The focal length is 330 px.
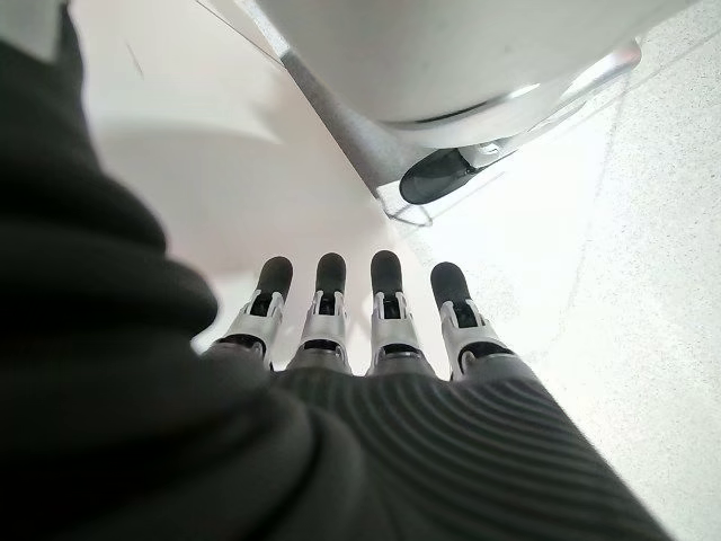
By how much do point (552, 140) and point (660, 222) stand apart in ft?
0.601

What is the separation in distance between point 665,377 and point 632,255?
18.9 cm

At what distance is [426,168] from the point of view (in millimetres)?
506

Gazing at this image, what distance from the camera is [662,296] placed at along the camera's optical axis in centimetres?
46.7

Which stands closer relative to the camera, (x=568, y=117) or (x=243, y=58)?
(x=243, y=58)

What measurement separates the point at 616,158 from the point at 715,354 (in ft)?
1.025

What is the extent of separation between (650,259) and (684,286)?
5.9 cm

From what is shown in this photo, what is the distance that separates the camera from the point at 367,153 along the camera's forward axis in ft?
1.769

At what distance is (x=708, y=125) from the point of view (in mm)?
415

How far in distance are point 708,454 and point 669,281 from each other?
27.9cm

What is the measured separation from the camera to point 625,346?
493 millimetres

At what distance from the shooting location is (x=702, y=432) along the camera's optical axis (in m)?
0.477

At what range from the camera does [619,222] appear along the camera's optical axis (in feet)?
1.529

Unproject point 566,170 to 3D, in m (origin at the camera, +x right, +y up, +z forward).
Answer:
(0.330, 0.145, 0.471)

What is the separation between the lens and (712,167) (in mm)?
421

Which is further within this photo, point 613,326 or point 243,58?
point 613,326

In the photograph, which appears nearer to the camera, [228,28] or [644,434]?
[228,28]

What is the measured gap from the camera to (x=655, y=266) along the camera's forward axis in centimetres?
46.3

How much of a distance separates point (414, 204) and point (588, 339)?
334 millimetres

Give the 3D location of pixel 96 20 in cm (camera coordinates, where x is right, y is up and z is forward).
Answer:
(-11.8, 12.6, 16.5)

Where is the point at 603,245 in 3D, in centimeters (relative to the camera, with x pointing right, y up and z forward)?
(38.8, 4.1, 47.7)
